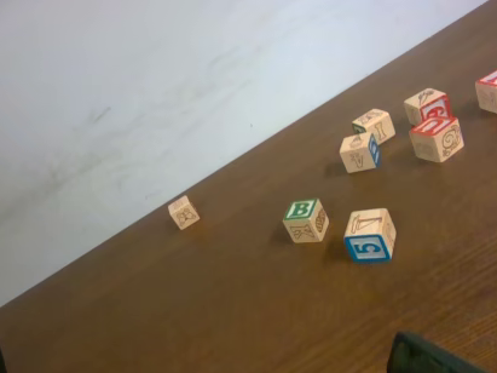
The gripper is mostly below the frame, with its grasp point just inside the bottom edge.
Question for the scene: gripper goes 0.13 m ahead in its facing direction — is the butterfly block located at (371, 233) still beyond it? Yes.
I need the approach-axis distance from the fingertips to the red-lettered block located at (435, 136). 284 mm along the approach axis.
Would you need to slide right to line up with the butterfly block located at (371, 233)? Yes.
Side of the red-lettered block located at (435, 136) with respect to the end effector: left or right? My answer: right.
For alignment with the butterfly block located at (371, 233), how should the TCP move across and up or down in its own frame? The gripper should go 135 mm to the right and 73 mm down.
